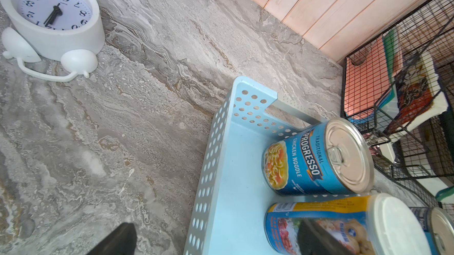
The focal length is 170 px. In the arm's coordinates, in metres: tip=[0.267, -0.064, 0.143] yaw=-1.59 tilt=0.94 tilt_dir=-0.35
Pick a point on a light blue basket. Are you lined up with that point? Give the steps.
Light blue basket: at (227, 249)
Where the gripper would land if it went straight down: (173, 215)
Error right in the image ~ 0.071 m
Error up in the image ~ -0.037 m
Image right, in the arm's axes = (cos(yaw), sin(yaw)) = (cos(-1.59), sin(-1.59)) = (-0.019, -1.000)
Image up, in the arm's axes = (-sin(yaw), cos(yaw)) = (1.000, -0.019)
Move = error right * image right + error up * image up = 0.071 * (-0.019, -1.000) + (-0.037) * (1.000, -0.019) = (-0.038, -0.070) m
New position = tip + move = (0.267, -0.064) + (-0.038, -0.070) = (0.229, -0.134) m
Length of the move = sqrt((-0.038)**2 + (-0.070)**2) = 0.080 m
Lined up (within 0.02 m)? 0.080 >= 0.02, so no
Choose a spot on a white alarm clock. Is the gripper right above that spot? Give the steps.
White alarm clock: at (52, 10)
Where the gripper would land if it went straight down: (173, 215)
Error right in the image ~ -0.163 m
Error up in the image ~ 0.205 m
Image right, in the arm's axes = (cos(yaw), sin(yaw)) = (cos(-1.59), sin(-1.59)) = (-0.019, -1.000)
Image up, in the arm's axes = (-sin(yaw), cos(yaw)) = (1.000, -0.019)
Move = error right * image right + error up * image up = -0.163 * (-0.019, -1.000) + 0.205 * (1.000, -0.019) = (0.208, 0.159) m
New position = tip + move = (0.267, -0.064) + (0.208, 0.159) = (0.475, 0.095) m
Length of the move = sqrt(0.208**2 + 0.159**2) = 0.262 m
Lined up (within 0.02 m)? 0.262 >= 0.02, so no
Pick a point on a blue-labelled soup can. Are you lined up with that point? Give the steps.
Blue-labelled soup can: at (320, 161)
Where the gripper would land if it went straight down: (173, 215)
Error right in the image ~ 0.136 m
Error up in the image ~ 0.052 m
Image right, in the arm's axes = (cos(yaw), sin(yaw)) = (cos(-1.59), sin(-1.59)) = (-0.019, -1.000)
Image up, in the arm's axes = (-sin(yaw), cos(yaw)) = (1.000, -0.019)
Move = error right * image right + error up * image up = 0.136 * (-0.019, -1.000) + 0.052 * (1.000, -0.019) = (0.049, -0.137) m
New position = tip + move = (0.267, -0.064) + (0.049, -0.137) = (0.316, -0.201) m
Length of the move = sqrt(0.049**2 + (-0.137)**2) = 0.145 m
Lined up (within 0.02 m)? 0.145 >= 0.02, so no
